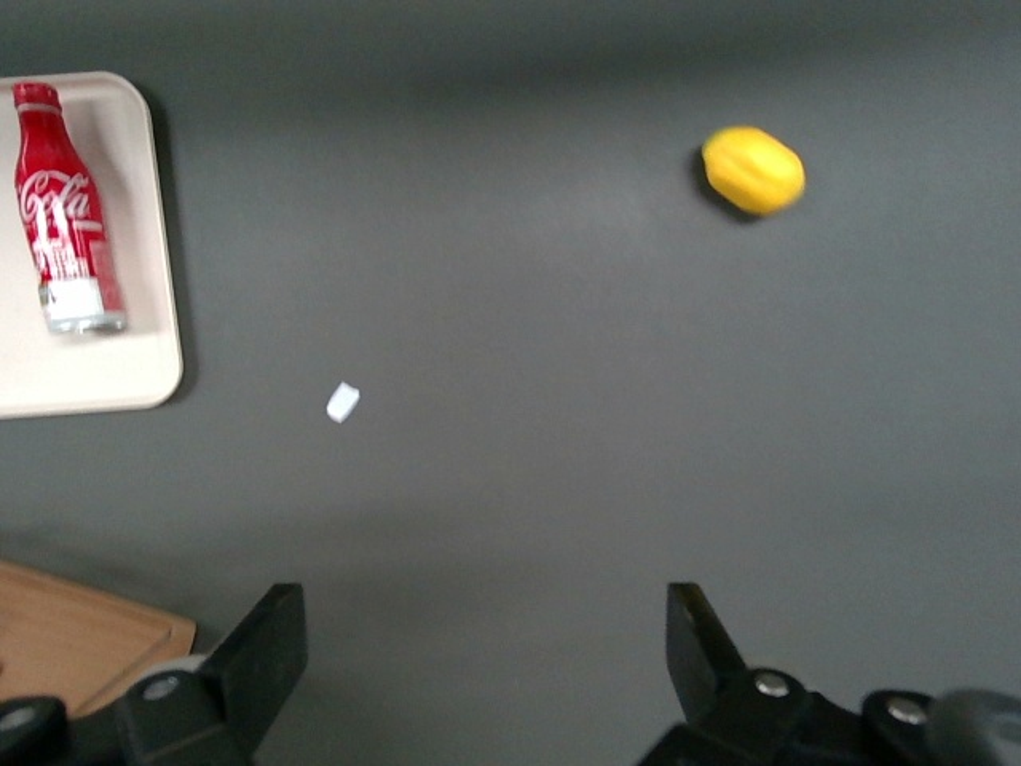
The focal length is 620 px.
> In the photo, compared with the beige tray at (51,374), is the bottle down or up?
up
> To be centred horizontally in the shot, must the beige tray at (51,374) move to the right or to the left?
right
